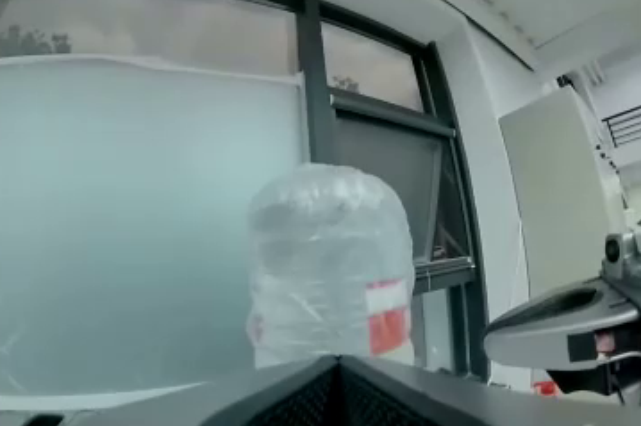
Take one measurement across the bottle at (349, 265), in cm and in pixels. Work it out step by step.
True size ≈ 24.9 cm
Endpoints: (250, 265), (413, 265)
Size in the image = 413 - 250 = 163 px
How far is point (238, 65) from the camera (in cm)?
98.9
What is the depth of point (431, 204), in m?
1.419
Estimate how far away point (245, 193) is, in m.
0.939
